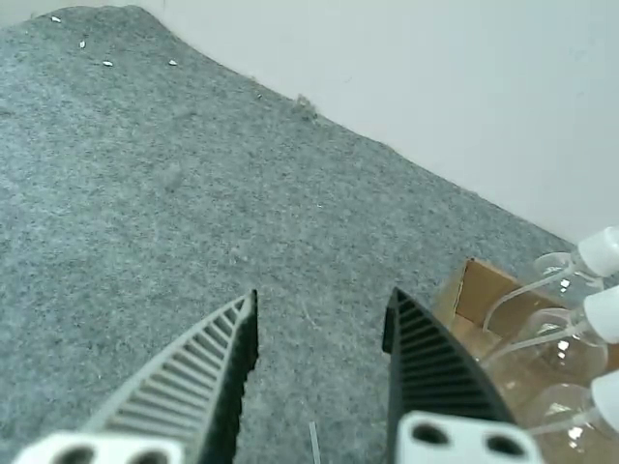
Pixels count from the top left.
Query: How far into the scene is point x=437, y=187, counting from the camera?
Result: 503 millimeters.
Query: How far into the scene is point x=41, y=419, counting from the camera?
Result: 233 millimeters.
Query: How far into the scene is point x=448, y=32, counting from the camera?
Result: 461 millimeters.
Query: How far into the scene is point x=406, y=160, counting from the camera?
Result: 518 millimeters.
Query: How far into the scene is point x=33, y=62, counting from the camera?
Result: 425 millimeters.
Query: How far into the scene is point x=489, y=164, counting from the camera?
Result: 516 millimeters.
